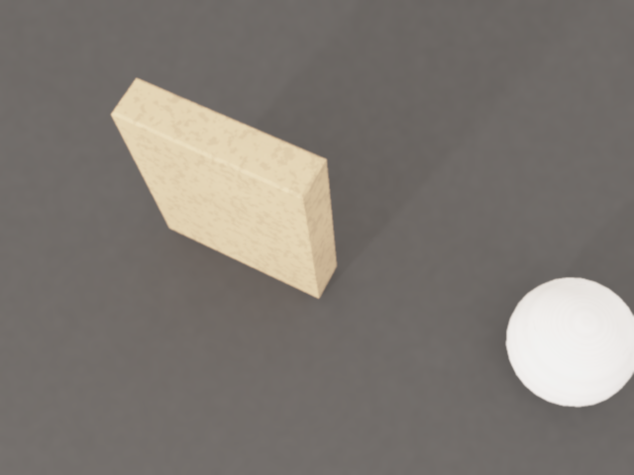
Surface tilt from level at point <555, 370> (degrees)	50
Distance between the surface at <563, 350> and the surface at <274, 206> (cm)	9.4
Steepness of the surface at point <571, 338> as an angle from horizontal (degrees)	21
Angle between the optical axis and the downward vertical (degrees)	24
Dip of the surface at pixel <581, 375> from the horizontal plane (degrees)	49
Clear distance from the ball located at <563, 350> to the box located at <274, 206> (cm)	6.2
